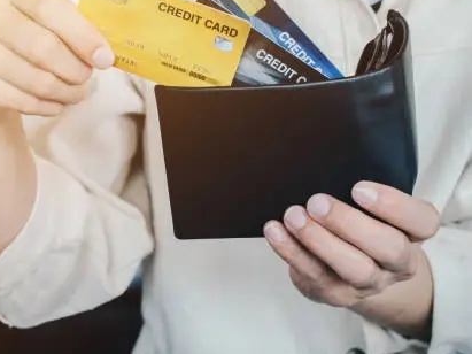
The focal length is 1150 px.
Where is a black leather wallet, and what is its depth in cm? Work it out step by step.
Pixel: (288, 140)
Edges: (169, 184), (412, 97)
Size in pixels = sqrt((412 - 169)^2 + (184 - 97)^2) = 258 px
Physical size: about 12.0 cm
Distance from the camera = focal length * physical size / size in pixels = 1150 * 12.0 / 258 = 53.5 cm
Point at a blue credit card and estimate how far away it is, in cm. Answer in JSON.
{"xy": [269, 18], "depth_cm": 55.3}
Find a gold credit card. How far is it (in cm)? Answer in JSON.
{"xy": [163, 32], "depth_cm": 54.8}
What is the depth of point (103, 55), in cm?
54.9
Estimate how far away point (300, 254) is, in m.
0.548
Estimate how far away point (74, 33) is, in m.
0.550
